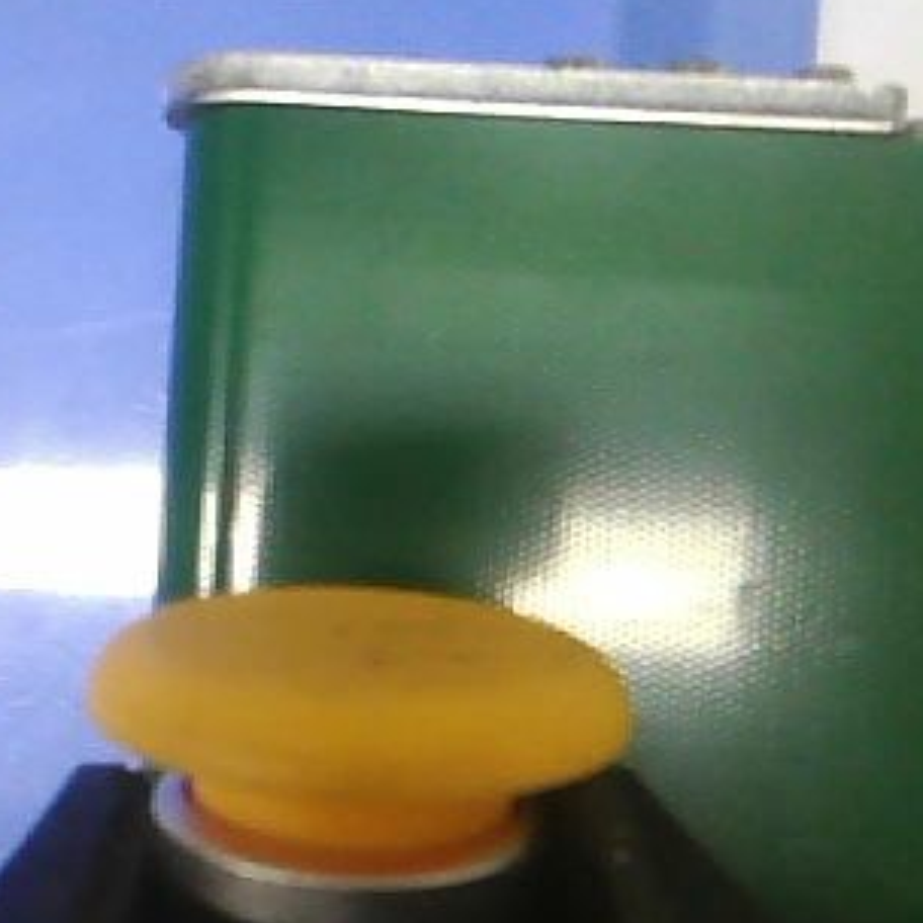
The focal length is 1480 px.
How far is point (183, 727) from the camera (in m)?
0.11
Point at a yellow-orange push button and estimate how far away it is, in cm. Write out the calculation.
Location: (353, 730)
Edges: (94, 715), (624, 746)
Span in pixels = sqrt((624 - 94)^2 + (746 - 715)^2) = 531 px
Physical span ≈ 4.2 cm
Depth = focal length * physical span / span in pixels = 1480 * 4.2 / 531 = 11.7 cm
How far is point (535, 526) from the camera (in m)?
0.17
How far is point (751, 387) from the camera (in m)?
0.17
